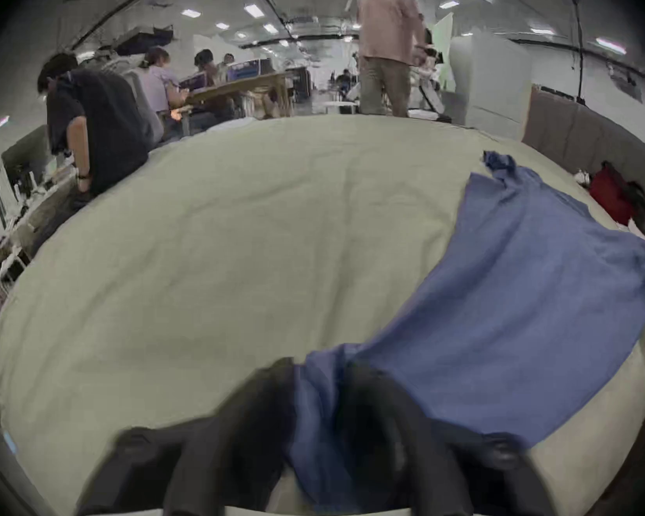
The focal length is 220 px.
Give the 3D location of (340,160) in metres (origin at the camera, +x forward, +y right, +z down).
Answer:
(0.322, 0.027, -0.150)

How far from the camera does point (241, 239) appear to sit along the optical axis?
18.6 centimetres

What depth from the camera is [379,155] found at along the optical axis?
0.343m

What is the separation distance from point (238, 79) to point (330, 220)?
2.009 m

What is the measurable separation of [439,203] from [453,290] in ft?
0.355

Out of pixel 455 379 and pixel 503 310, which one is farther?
pixel 503 310

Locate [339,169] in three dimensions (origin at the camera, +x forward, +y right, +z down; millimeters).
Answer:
(290, 23, -121)

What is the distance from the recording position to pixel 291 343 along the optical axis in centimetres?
11.5

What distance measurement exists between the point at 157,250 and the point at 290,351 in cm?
17.8

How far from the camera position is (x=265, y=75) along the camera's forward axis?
1.294 metres

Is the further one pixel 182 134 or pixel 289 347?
pixel 182 134

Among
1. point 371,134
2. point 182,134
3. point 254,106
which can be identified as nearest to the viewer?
point 371,134

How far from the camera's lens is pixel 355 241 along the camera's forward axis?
0.576 feet

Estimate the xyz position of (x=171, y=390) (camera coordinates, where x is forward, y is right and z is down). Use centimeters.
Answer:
(9.1, -8.6, 7.4)

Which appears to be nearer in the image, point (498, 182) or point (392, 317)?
point (392, 317)

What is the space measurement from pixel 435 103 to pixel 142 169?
317.0 cm

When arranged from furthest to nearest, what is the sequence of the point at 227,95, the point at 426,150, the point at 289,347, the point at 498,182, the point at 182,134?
the point at 227,95
the point at 182,134
the point at 426,150
the point at 498,182
the point at 289,347

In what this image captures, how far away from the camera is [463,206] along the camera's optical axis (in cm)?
21.6

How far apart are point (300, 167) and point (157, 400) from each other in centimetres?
31.0

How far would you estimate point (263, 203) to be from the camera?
0.755 ft

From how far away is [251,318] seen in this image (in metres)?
0.128

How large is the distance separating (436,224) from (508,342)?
0.124 meters

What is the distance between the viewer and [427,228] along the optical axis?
18.6 centimetres
